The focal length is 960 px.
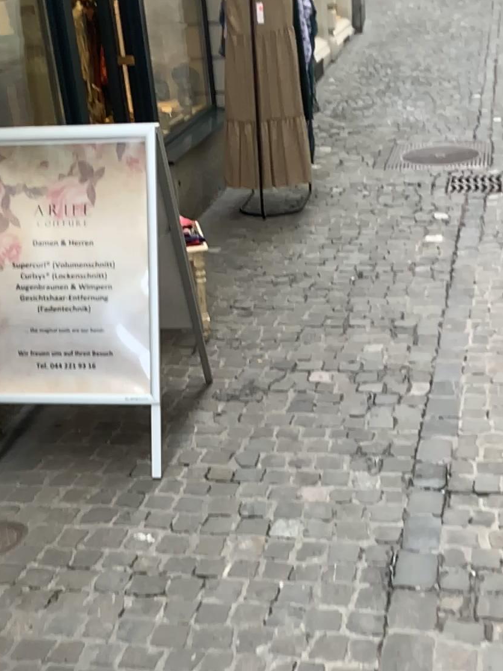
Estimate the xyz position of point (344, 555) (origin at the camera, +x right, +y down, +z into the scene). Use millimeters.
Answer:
(267, 631, 2707)

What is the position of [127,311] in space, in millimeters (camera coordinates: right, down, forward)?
(-409, -77, 3222)

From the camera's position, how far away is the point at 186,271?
389cm

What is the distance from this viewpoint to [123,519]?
2.98 meters

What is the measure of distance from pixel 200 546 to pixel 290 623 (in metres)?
0.47

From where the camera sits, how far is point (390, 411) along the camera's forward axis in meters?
3.56

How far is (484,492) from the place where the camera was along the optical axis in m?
2.96

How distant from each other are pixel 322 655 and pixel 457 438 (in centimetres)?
123

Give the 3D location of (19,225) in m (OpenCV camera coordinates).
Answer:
(-0.78, -0.36, 3.29)

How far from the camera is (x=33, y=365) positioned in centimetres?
330

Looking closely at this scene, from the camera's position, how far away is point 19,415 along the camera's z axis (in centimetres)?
352

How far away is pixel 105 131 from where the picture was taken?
3.29 meters

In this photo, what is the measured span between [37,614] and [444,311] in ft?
8.29

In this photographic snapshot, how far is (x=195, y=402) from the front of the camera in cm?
375

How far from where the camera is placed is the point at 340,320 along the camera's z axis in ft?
14.5
